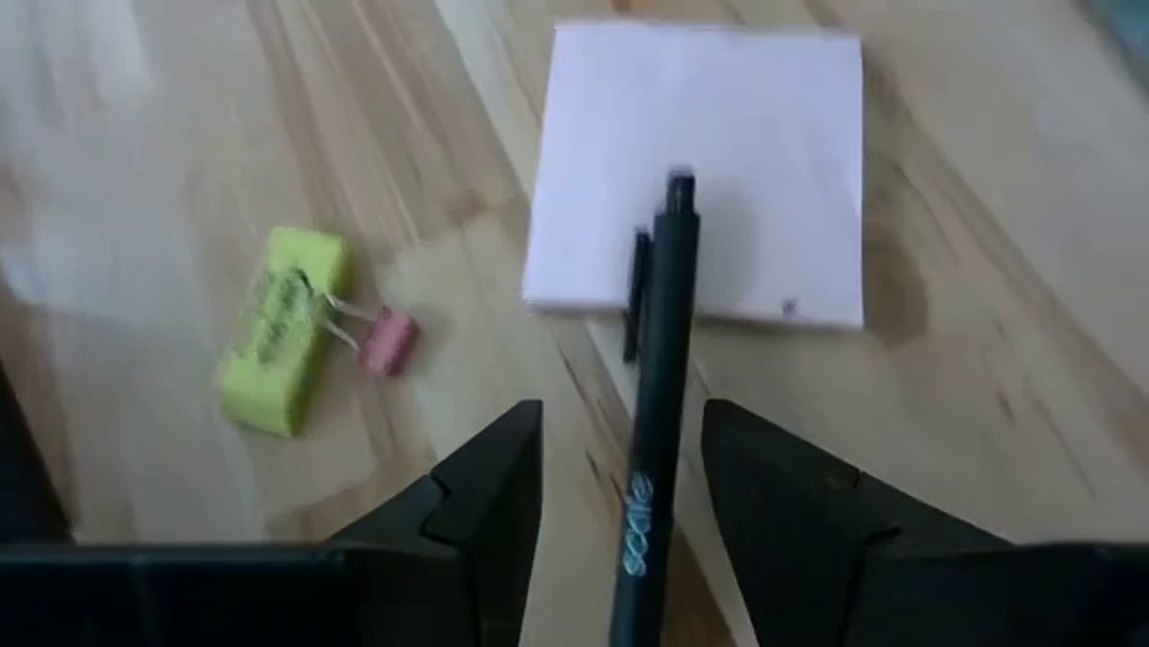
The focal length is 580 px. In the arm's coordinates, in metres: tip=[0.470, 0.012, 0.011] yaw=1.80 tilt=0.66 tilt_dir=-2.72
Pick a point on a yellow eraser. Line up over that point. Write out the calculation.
Yellow eraser: pixel (270, 360)
Going straight down, the gripper lands at: (634, 433)
Offset right in the picture ≈ -0.087 m
Offset up in the picture ≈ 0.019 m
Picture right, in the arm's axes = (cos(yaw), sin(yaw)) = (cos(1.80), sin(1.80)) = (-0.227, 0.974)
Picture up, in the arm's axes = (-sin(yaw), cos(yaw)) = (-0.974, -0.227)
Move = offset right · picture right + offset up · picture up = -0.087 · (-0.227, 0.974) + 0.019 · (-0.974, -0.227) = (0.001, -0.089) m
New position = tip + move = (0.470, 0.012) + (0.001, -0.089) = (0.471, -0.077) m
Distance to move = √(0.001² + (-0.089)²) = 0.089 m
Lined up to begin with (within 0.02 m)? 0.089 ≥ 0.02, so no
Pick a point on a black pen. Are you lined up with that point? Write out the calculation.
Black pen: pixel (659, 315)
Going straight down, the gripper lands at: (634, 433)
Offset right in the picture ≈ 0.006 m
Offset up in the picture ≈ 0.023 m
Picture right, in the arm's axes = (cos(yaw), sin(yaw)) = (cos(1.80), sin(1.80)) = (-0.227, 0.974)
Picture up, in the arm's axes = (-sin(yaw), cos(yaw)) = (-0.974, -0.227)
Move = offset right · picture right + offset up · picture up = 0.006 · (-0.227, 0.974) + 0.023 · (-0.974, -0.227) = (-0.024, 0.001) m
New position = tip + move = (0.470, 0.012) + (-0.024, 0.001) = (0.446, 0.013) m
Distance to move = √((-0.024)² + 0.001²) = 0.024 m
Lined up (within 0.02 m)? 0.024 ≥ 0.02, so no
